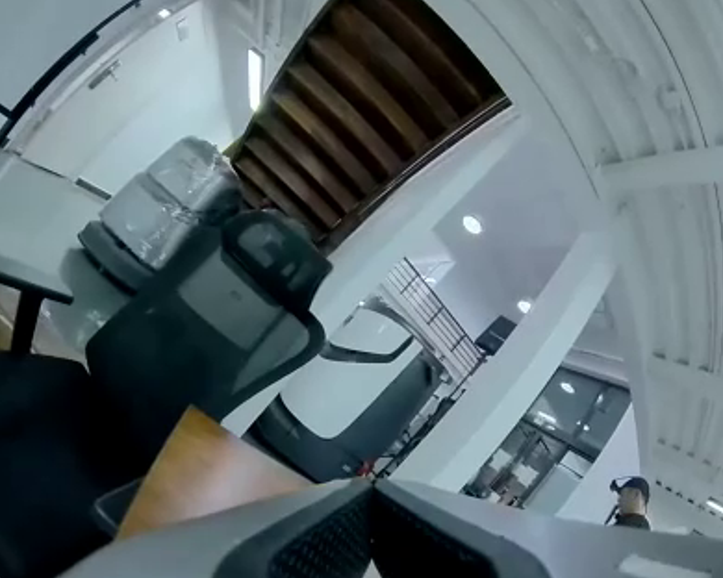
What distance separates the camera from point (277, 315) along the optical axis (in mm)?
733

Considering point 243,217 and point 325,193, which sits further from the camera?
point 325,193

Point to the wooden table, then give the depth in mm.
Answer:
[201, 477], 296 mm

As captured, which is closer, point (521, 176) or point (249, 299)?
point (249, 299)

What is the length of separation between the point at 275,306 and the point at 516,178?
5210 mm

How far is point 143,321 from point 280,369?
41.4 centimetres

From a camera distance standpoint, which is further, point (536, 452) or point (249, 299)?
point (536, 452)

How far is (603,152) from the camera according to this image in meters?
1.435

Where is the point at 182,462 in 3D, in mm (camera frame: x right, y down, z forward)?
(-247, 222, 293)

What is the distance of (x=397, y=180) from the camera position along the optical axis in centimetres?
241.3

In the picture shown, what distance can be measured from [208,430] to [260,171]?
2.964 meters

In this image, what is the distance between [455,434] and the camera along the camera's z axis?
1.198 meters

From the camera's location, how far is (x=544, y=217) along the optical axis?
4.482 meters

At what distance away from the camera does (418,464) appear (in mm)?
1194

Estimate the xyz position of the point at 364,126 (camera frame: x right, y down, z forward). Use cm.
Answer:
(1.7, -130.8, 217.4)

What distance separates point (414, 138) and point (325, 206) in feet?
3.719

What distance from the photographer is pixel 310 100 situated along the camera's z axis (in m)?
2.205

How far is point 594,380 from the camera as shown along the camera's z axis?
18.094 feet

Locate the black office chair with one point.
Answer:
(39, 423)
